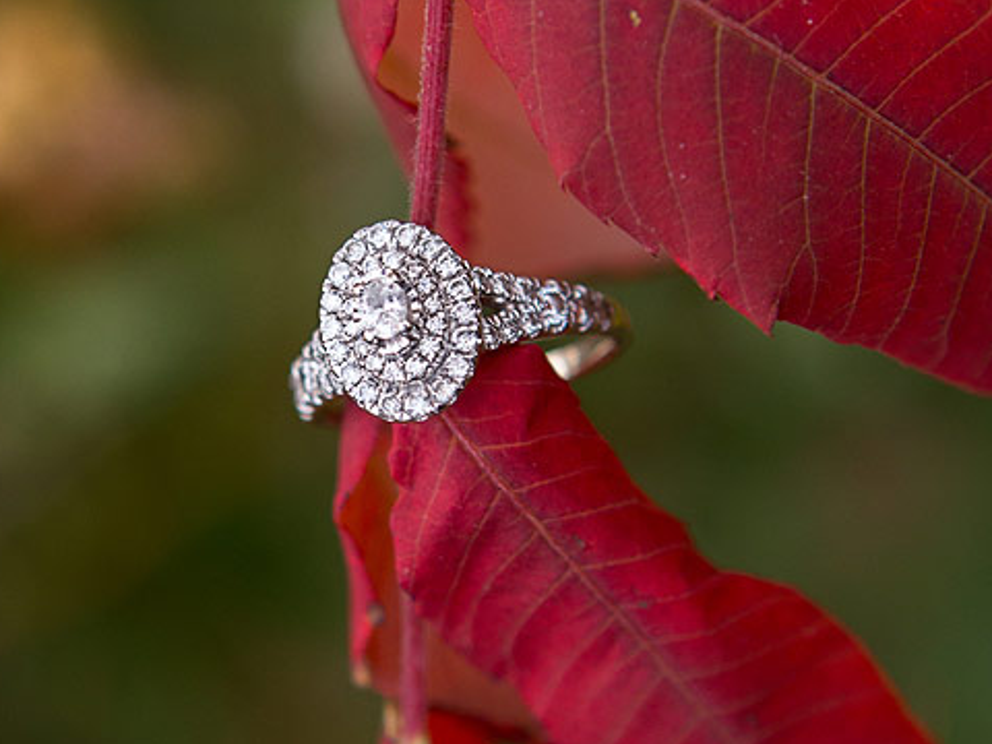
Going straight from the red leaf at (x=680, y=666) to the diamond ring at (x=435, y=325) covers 0.027 metres.
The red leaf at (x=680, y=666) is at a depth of 0.165 metres.
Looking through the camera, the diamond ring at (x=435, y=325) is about 0.165 metres away.
